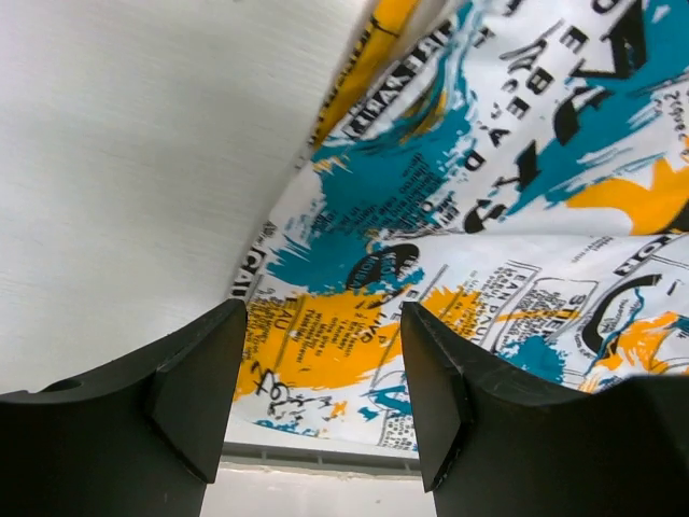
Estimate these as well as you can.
**For the shorts located at (452, 162) and pixel (117, 481), which is farther from the camera?**
shorts located at (452, 162)

**From where this photo was taken, how far away is pixel (272, 318)? Use cm. Leave out the unit.**
24

**Work out how far pixel (331, 472) is from the camera's viewpoint. Use cm. Leave out the unit.**
38

**distance camera pixel (524, 311)
Use cm. Leave out the unit.**
26

**Is pixel (313, 438) out past 49cm from the camera? Answer yes or no.**
No

**Depth order question: does pixel (318, 69) come after pixel (156, 483) going away from the camera? Answer yes or no.**
Yes

**Estimate the real-world distance between pixel (117, 481) and the shorts located at (452, 162). Use cm. Leave out the unit.**
16

